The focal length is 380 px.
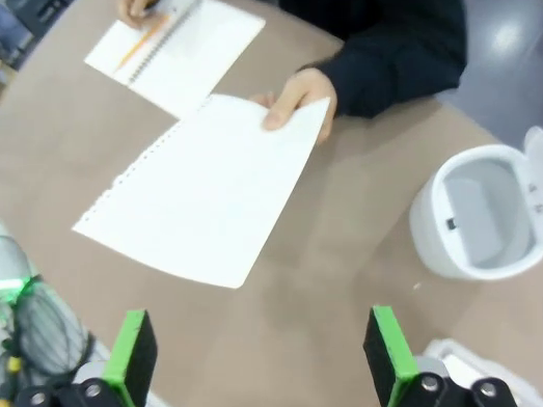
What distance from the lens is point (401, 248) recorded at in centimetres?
46.3

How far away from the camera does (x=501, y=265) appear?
34.8 centimetres

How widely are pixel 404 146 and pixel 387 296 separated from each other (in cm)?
20.1

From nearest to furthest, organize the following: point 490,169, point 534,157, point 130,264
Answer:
point 534,157
point 490,169
point 130,264

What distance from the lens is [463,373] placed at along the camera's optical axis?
0.411 metres

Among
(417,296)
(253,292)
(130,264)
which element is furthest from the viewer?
(130,264)

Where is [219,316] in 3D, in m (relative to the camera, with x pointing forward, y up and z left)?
(0.491, -0.151, 0.071)

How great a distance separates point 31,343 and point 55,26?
0.705 meters

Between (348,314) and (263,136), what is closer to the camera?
(263,136)

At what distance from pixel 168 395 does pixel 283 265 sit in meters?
0.258

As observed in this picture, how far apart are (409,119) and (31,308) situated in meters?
0.844

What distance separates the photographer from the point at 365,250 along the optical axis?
0.471m

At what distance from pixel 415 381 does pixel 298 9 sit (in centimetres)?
63.3

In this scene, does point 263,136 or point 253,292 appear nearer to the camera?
point 263,136

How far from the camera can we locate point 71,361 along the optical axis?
0.673m

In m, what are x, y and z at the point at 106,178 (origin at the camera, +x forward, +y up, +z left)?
(0.562, 0.043, 0.263)

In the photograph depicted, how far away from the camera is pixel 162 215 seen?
10.11 inches

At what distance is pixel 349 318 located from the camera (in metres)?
0.459

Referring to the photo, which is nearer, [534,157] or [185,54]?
[534,157]

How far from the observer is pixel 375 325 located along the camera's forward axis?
122 mm

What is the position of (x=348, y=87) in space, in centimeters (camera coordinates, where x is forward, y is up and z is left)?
(40.3, 13.0, -8.4)

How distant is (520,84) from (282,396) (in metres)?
1.592

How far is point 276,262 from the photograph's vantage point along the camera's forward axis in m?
0.489
